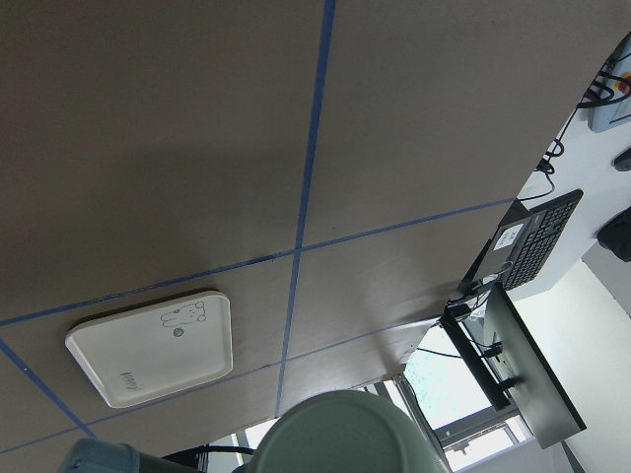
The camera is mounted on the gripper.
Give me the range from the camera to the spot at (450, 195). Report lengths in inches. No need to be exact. 28in.
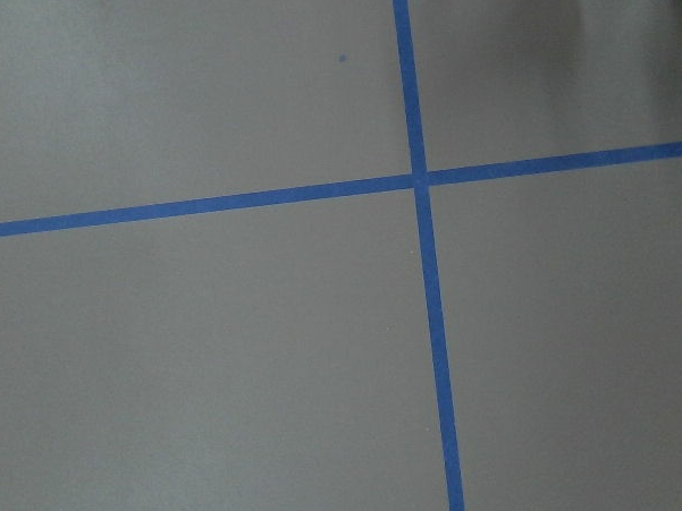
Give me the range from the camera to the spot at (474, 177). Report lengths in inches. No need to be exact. 14in.
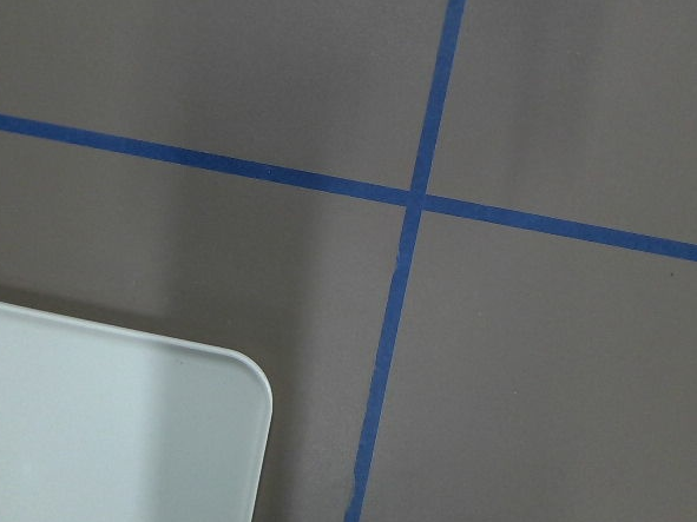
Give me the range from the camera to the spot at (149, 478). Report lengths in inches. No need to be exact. 14in.
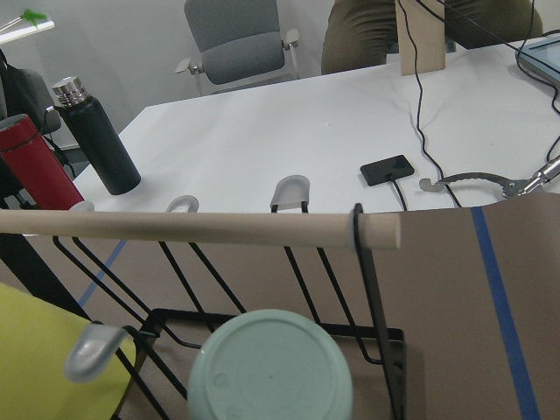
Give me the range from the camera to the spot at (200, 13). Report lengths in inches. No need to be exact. 76in.
